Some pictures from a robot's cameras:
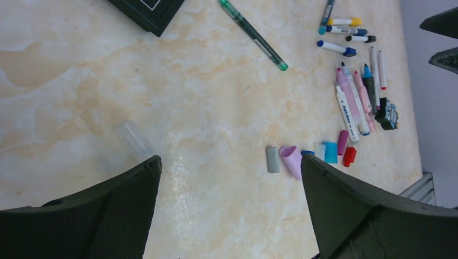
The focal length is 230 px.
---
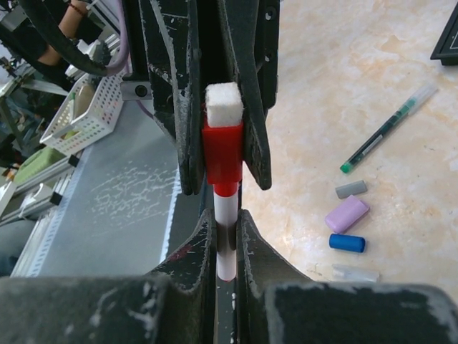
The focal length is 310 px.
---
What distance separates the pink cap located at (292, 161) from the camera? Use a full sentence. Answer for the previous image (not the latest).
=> Measured from the camera, the pink cap located at (292, 161) is 28.0 centimeters away.
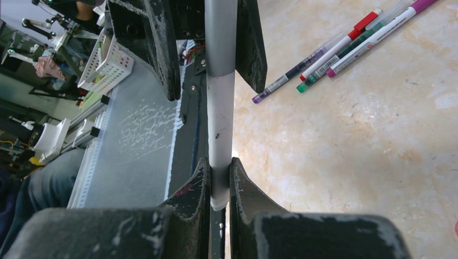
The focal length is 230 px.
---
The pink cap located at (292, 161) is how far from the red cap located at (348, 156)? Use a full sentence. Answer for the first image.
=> The direct distance between the red cap located at (348, 156) and the pink cap located at (292, 161) works out to 15.2 centimeters.
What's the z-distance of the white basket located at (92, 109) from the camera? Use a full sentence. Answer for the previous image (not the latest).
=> In camera coordinates, the white basket located at (92, 109) has a depth of 76.6 centimeters.
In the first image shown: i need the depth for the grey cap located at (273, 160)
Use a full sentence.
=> The grey cap located at (273, 160) has a depth from the camera of 27.3 centimeters.
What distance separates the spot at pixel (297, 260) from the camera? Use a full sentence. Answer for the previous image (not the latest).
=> From where the picture was taken, the spot at pixel (297, 260) is about 32.8 centimeters away.
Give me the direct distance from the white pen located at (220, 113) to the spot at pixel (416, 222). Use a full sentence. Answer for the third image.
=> The vector from the white pen located at (220, 113) to the spot at pixel (416, 222) has a length of 18.7 centimeters.
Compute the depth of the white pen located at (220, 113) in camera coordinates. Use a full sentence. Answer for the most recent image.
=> Measured from the camera, the white pen located at (220, 113) is 10.4 centimeters away.
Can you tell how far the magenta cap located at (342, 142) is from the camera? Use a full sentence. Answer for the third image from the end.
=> Relative to the camera, the magenta cap located at (342, 142) sits at a depth of 36.9 centimeters.
